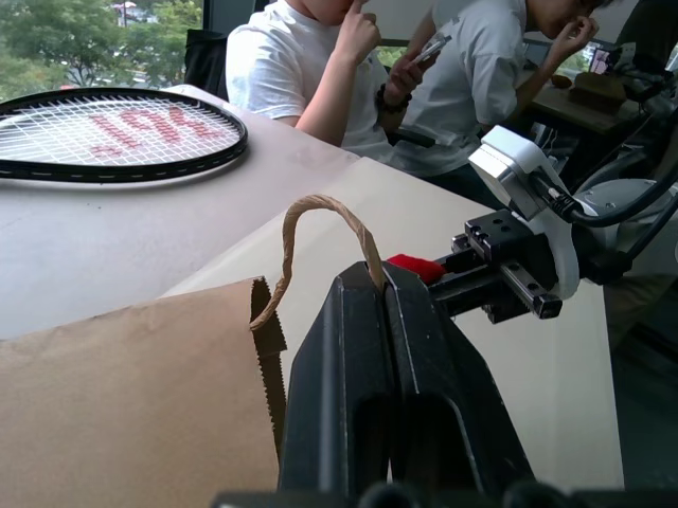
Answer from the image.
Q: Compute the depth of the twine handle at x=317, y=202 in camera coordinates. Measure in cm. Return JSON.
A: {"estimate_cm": 10.0}
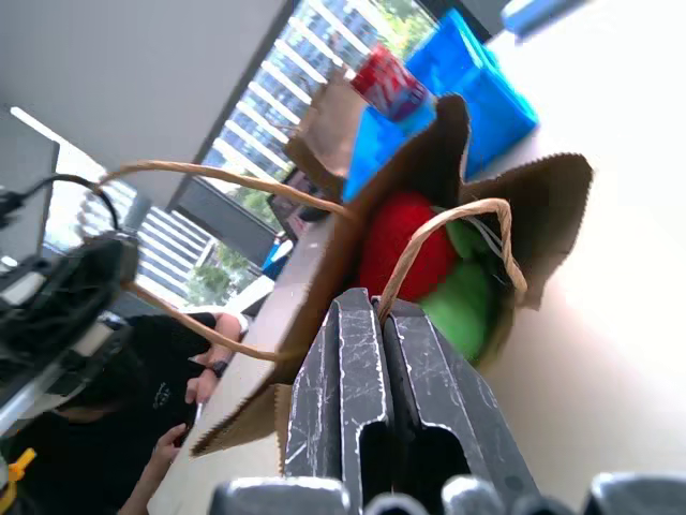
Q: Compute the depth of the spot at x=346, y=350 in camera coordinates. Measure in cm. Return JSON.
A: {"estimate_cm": 6.9}
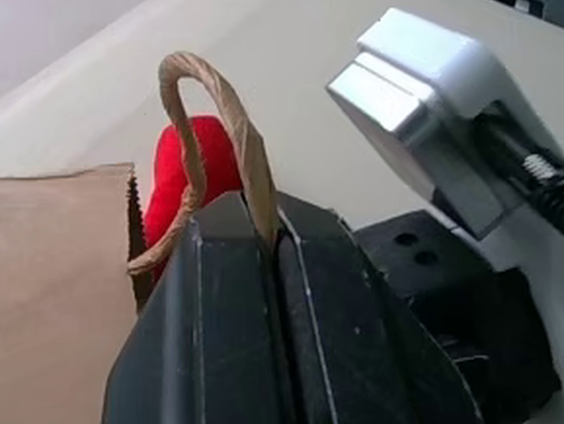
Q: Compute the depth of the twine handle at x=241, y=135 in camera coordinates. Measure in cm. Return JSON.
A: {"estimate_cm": 10.7}
